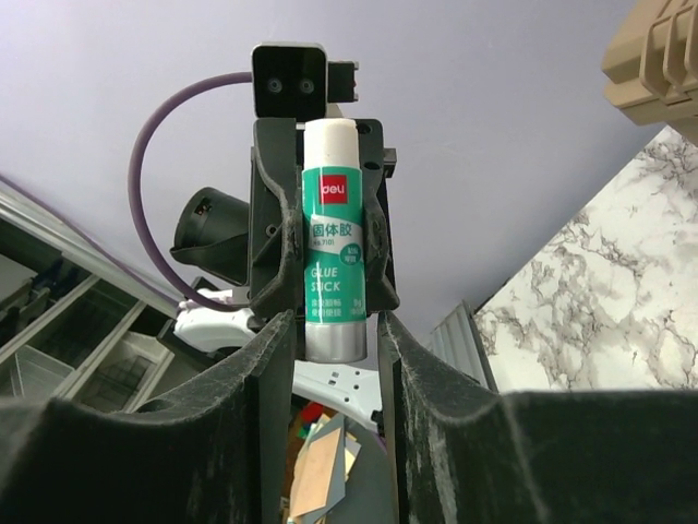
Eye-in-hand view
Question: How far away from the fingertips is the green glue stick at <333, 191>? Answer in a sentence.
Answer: The gap between the jaw tips and the green glue stick at <333, 191> is about 46 mm.

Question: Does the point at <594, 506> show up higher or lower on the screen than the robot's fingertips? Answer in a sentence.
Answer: The point at <594, 506> is lower in the image.

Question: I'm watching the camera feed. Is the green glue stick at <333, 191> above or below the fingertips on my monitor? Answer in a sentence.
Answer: In the photo, the green glue stick at <333, 191> is above the fingertips.

